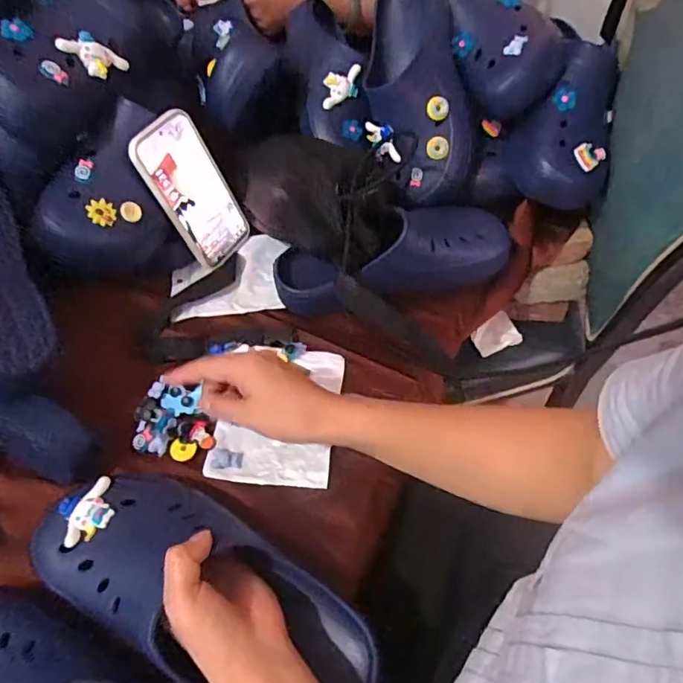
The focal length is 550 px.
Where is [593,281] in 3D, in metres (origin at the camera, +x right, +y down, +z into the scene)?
(0.334, -0.079, 0.724)

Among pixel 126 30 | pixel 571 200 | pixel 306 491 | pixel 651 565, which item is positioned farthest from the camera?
pixel 571 200

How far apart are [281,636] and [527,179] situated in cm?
52.3

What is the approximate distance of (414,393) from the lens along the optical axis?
1.793ft

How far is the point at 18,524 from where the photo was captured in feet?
1.643

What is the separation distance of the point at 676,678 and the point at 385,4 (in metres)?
0.656

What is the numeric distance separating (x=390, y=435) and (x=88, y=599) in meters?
0.254

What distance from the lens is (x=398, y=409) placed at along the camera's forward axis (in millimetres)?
454

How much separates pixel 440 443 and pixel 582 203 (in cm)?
37.5

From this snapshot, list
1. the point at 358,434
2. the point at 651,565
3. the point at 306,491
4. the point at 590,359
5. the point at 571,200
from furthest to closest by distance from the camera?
the point at 590,359
the point at 571,200
the point at 306,491
the point at 358,434
the point at 651,565

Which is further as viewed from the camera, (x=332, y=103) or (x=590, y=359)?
(x=590, y=359)

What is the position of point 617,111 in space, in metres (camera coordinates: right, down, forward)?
(0.326, -0.271, 0.643)

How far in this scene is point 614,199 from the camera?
0.649 m

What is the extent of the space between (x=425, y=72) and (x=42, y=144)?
398mm

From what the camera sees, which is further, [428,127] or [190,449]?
[428,127]

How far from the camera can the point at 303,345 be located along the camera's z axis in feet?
1.895

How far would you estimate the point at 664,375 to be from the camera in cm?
29.9

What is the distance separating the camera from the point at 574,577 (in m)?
0.271

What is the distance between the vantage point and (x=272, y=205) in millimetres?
580

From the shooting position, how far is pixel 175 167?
1.897 ft

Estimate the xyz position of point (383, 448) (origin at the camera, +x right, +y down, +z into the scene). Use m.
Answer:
(0.034, 0.086, 0.442)

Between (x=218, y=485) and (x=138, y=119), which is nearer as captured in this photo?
(x=218, y=485)
